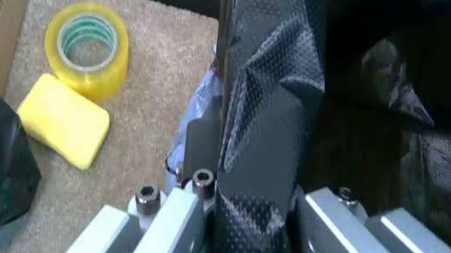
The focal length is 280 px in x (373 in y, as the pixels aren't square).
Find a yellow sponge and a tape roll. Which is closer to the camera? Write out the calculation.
Yellow sponge: pixel (57, 116), depth ≈ 37.9 cm
Tape roll: pixel (80, 23), depth ≈ 43.6 cm
Depths: 37.9 < 43.6
Closer: yellow sponge
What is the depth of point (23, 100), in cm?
40.4
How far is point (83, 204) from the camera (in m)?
0.37
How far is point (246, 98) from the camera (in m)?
0.09
